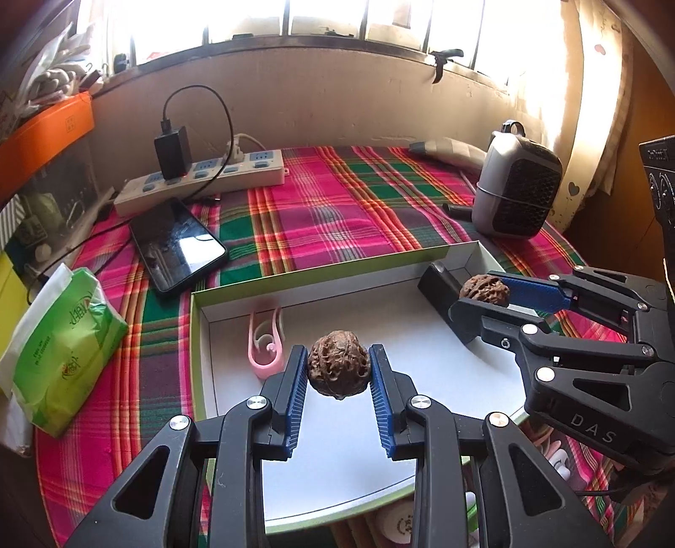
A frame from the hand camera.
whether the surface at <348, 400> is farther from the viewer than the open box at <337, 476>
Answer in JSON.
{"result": true}
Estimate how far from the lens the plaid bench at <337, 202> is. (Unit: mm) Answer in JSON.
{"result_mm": 297}
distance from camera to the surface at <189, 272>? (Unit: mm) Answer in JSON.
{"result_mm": 197}
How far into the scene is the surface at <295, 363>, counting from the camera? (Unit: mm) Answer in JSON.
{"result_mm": 103}
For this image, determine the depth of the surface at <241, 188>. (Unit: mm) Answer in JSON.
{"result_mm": 303}
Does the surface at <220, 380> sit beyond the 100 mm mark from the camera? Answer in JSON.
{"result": true}
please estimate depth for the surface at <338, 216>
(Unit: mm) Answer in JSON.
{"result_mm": 272}
